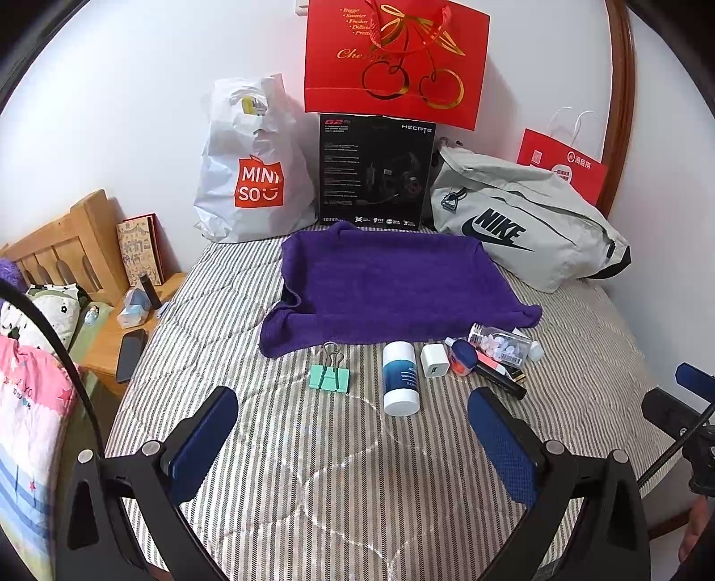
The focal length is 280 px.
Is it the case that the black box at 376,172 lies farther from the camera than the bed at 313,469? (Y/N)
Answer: Y
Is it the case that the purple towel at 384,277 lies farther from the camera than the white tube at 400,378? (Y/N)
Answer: Y
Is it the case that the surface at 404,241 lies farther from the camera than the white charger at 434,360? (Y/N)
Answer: Y
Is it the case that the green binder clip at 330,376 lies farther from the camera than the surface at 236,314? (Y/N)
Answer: N
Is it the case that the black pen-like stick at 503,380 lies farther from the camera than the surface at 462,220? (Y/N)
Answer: N
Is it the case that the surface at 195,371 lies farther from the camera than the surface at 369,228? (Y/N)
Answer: N
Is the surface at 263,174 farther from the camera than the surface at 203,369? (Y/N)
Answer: Y
